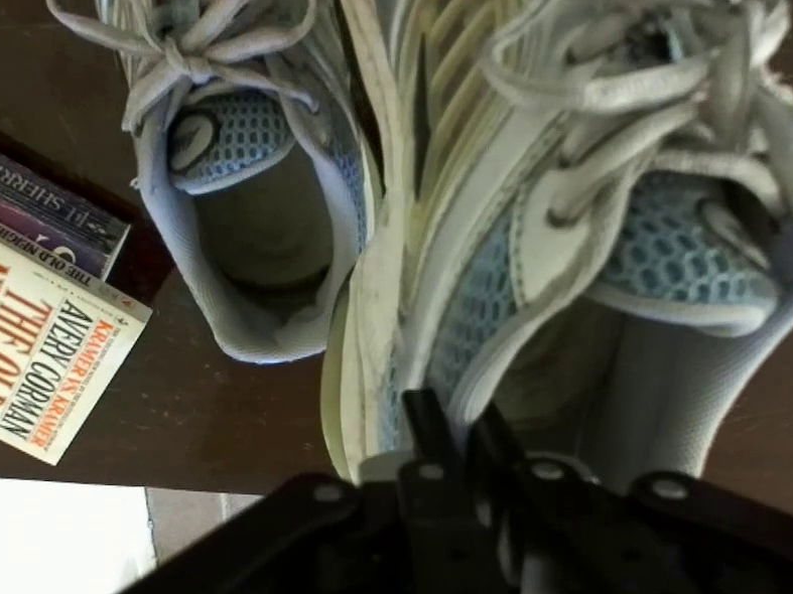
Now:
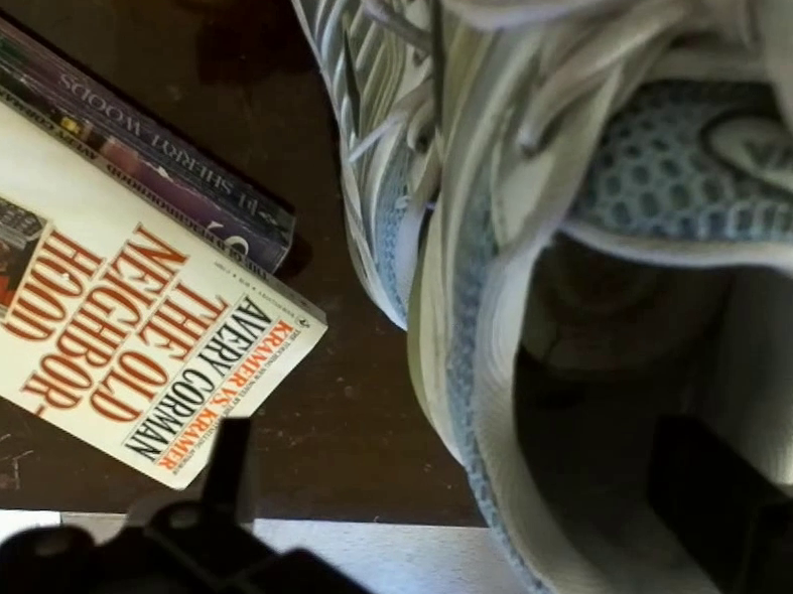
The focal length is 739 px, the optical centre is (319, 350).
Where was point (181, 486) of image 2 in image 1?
[55, 460]
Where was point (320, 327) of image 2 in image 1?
[138, 324]
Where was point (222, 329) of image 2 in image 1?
[53, 328]
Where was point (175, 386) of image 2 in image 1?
[28, 376]
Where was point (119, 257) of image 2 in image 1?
out of view
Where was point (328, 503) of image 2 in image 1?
[223, 478]
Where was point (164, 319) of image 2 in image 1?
[4, 320]
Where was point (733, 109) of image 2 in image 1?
moved
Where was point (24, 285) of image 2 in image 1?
out of view
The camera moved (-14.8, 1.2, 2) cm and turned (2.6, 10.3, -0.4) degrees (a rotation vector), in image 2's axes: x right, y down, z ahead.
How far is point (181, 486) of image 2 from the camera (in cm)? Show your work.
Same point in image 1: (55, 460)
Lens distortion: small
With the camera's turn undone = (55, 460) rotated by (-2.6, -10.3, 0.4) degrees = (-111, 503)
Parallax in x = -111 - 181 = -292 px
Pixels from centre = -111 - 319 = -430 px
Depth = (focal length · move right - pixels from centre · move ahead) / parallax = (739 · (-14.8) - (-430) · 2) / (-292) = (-10937.2 - (-860)) / (-292) = -10077.2 / (-292) = 34.5 cm
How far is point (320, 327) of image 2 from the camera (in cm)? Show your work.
Same point in image 1: (138, 324)
Lens distortion: small
With the camera's turn undone = (138, 324) rotated by (-2.6, -10.3, 0.4) degrees = (-11, 355)
Parallax in x = -11 - 320 = -331 px
Pixels from centre = -11 - 319 = -330 px
Depth = (focal length · move right - pixels from centre · move ahead) / parallax = (739 · (-14.8) - (-330) · 2) / (-331) = (-10937.2 - (-660)) / (-331) = -10277.2 / (-331) = 31.0 cm
